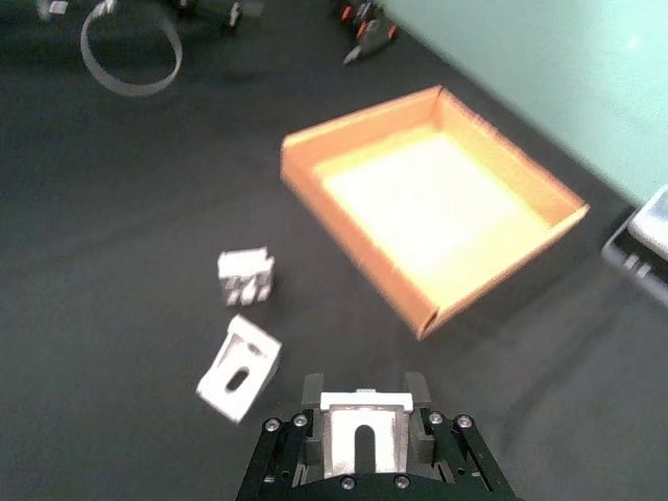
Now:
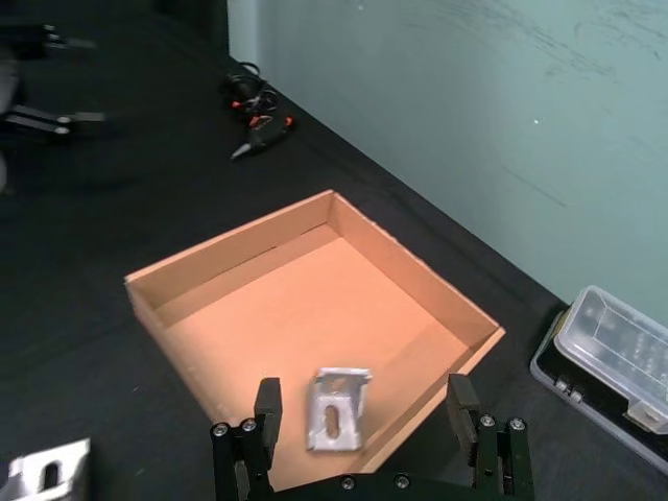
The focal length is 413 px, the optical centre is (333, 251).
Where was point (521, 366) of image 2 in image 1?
[593, 249]
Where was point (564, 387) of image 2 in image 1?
[630, 266]
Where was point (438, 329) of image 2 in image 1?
[525, 212]
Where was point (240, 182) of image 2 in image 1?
[352, 82]
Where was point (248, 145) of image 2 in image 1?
[358, 50]
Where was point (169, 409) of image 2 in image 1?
[318, 240]
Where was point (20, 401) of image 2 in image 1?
[213, 221]
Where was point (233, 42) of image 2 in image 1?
out of view
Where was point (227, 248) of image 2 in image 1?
[354, 129]
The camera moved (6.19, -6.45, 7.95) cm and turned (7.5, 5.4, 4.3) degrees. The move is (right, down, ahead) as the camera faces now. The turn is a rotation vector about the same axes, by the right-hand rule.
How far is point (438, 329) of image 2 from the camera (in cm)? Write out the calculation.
In image 1: (525, 212)
Lens distortion: small
With the camera's turn undone = (525, 212) rotated by (-7.5, -5.4, -4.3) degrees = (477, 254)
Shift in y = 254 - 329 = -75 px
Pixels from centre = 254 - 251 = 3 px
Depth = (focal length · move down - pixels from centre · move ahead) / shift = (413 · (-6.45) - 3 · 7.95) / (-75) = (-2663.85 - 23.85) / (-75) = -2687.7 / (-75) = 35.8 cm
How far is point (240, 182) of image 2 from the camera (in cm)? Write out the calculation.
In image 1: (352, 82)
Lens distortion: small
With the camera's turn undone = (352, 82) rotated by (-7.5, -5.4, -4.3) degrees = (303, 143)
Shift in x = 303 - 240 = 63 px
Pixels from centre = 303 - 333 = -30 px
Depth = (focal length · move right - pixels from centre · move ahead) / shift = (413 · 6.19 - (-30) · 7.95) / 63 = (2556.47 - (-238.5)) / 63 = 2794.97 / 63 = 44.4 cm
